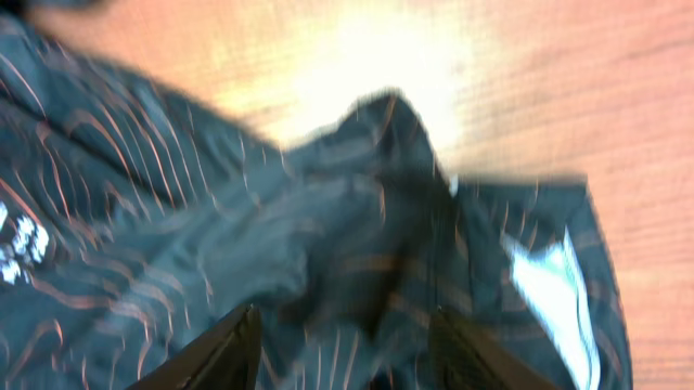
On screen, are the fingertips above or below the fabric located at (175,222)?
Below
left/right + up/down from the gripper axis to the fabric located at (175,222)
10.4 cm to the left; 3.4 cm down
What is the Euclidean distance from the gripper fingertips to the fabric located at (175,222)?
About 15.8 cm
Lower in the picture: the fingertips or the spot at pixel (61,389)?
The spot at pixel (61,389)
